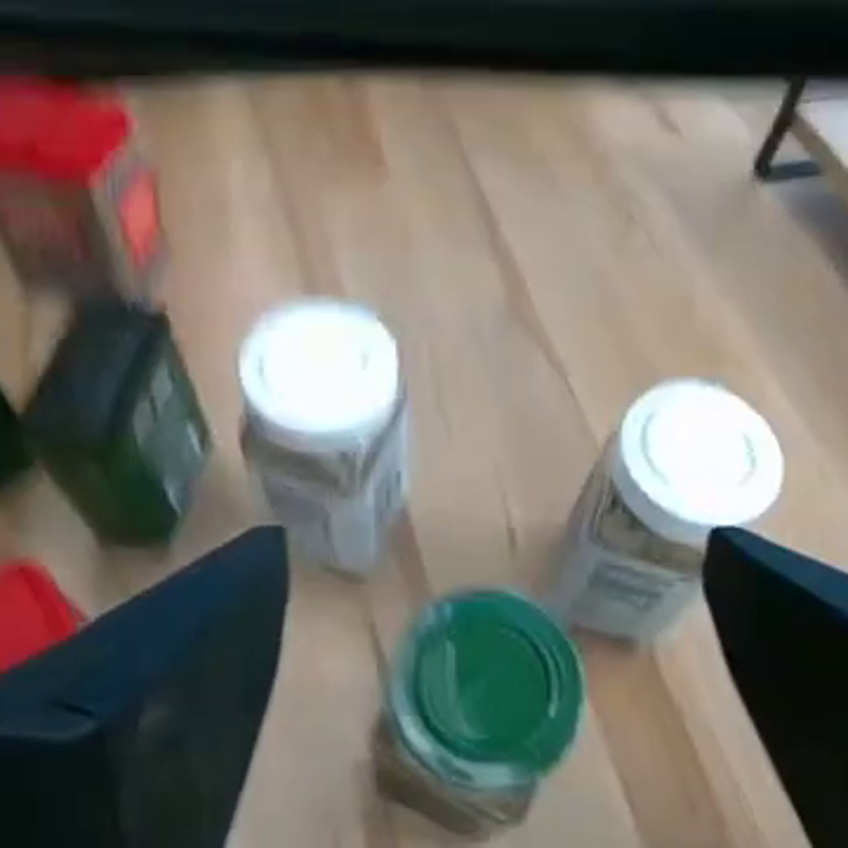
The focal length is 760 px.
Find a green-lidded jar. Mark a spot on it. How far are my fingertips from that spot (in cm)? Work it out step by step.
Where the fingertips would meet: at (499, 556), depth ≈ 10.9 cm
Green-lidded jar: at (486, 689), depth ≈ 16.9 cm
Ahead = object depth - fingertip depth = 16.9 - 10.9 = 6.0 cm
Right of the fingertips ≈ 0.3 cm
Down from the fingertips ≈ 4.0 cm
Straight-line distance = √(ahead² + right² + down²) = √(6.0² + 0.3² + 4.0²) = 7.2 cm
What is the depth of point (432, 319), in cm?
36.2
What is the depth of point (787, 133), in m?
0.445
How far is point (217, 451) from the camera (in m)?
0.320
